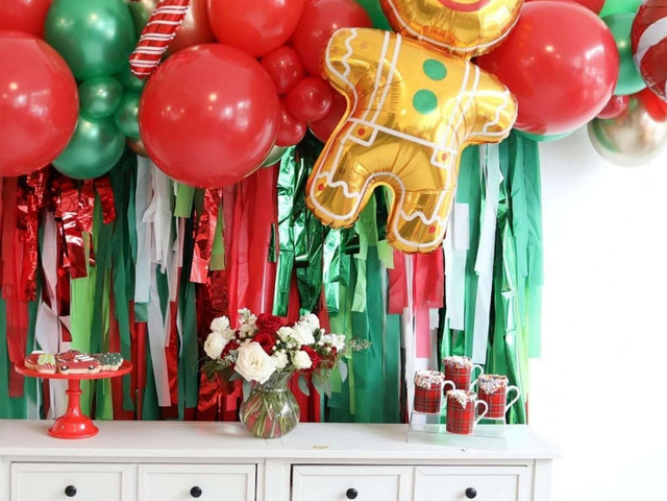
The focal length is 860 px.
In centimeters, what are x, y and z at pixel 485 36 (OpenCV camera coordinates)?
(33, -47, 190)

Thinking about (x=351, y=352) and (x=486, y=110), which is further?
(x=351, y=352)

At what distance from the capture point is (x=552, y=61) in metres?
1.95

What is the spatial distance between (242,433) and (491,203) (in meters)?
0.94

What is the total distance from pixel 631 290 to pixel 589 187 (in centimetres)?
34

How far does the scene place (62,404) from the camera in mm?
2336

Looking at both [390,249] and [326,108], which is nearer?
[326,108]

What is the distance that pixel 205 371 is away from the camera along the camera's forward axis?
2218mm

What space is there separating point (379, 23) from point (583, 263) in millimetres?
1010

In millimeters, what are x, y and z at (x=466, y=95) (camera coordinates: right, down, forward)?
(287, -338, 1907)

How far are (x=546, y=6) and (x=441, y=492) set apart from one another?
1.20 m

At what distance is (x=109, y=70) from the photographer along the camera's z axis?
192 centimetres

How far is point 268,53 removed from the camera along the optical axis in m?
1.98

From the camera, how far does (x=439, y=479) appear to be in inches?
86.8

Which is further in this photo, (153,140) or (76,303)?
(76,303)

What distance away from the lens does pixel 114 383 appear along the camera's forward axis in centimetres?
233

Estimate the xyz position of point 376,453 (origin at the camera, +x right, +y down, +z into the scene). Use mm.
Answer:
(105, 503, 2143)

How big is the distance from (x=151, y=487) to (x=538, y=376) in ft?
3.93

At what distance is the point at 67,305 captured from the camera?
2292mm

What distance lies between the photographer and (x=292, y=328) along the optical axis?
7.11 ft

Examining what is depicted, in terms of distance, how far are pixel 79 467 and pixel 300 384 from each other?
2.19ft
